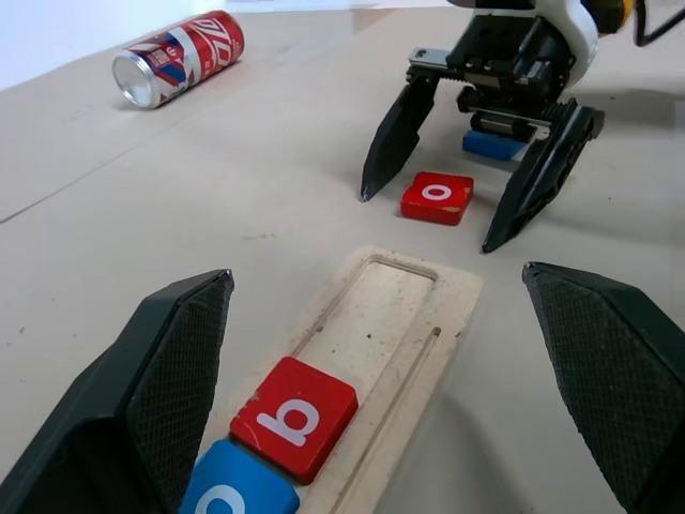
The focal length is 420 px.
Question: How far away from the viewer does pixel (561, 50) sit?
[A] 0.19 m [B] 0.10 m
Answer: [A] 0.19 m

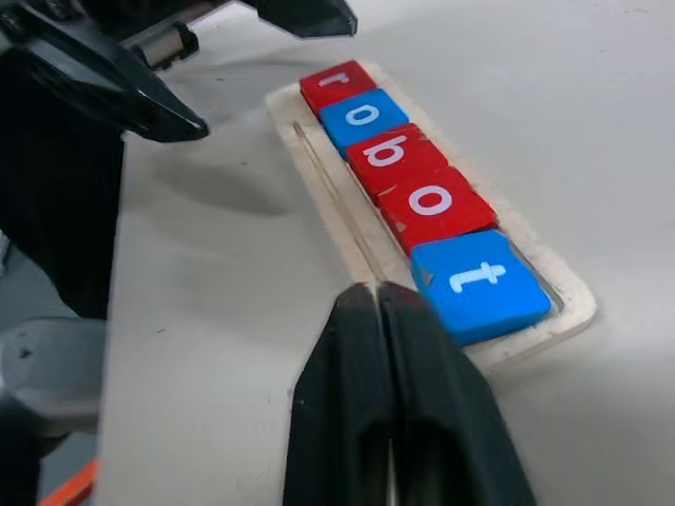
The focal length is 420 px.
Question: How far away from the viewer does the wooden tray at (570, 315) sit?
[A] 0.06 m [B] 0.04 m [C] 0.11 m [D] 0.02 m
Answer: [C] 0.11 m

